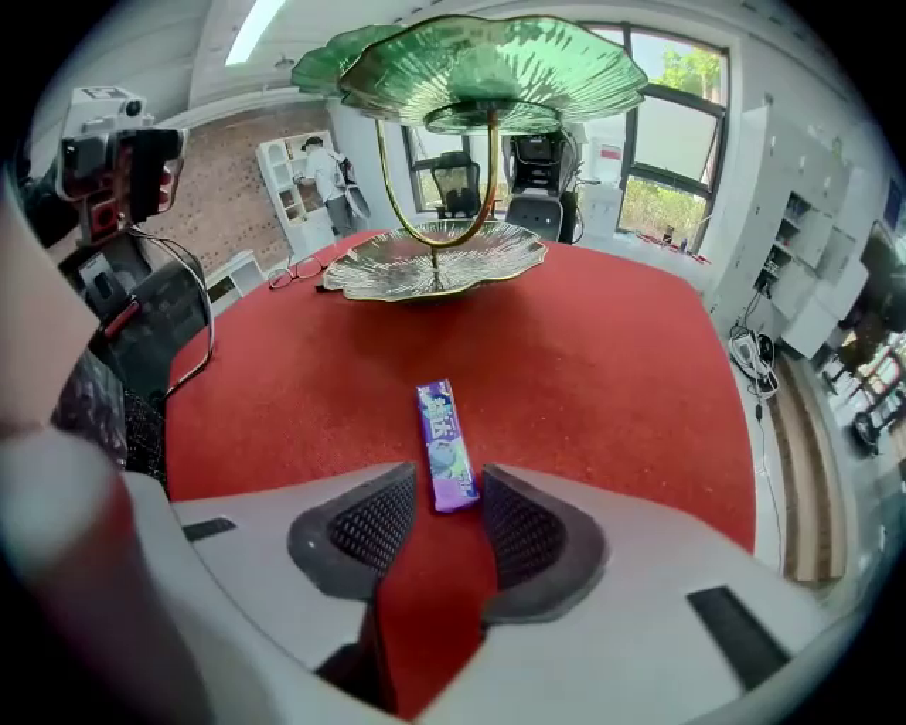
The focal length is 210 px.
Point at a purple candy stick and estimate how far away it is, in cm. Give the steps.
Pixel: (446, 442)
Opposite edges: (426, 450), (465, 442)
Size in pixels = sqrt((465 - 426)**2 + (450 - 442)**2) = 40 px
Actual size ~ 2.1 cm
Depth = focal length * actual size / size in pixels = 210 * 2.1 / 40 = 11.0 cm
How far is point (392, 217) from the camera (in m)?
2.917
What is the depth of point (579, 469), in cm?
9.9
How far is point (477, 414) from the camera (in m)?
0.132
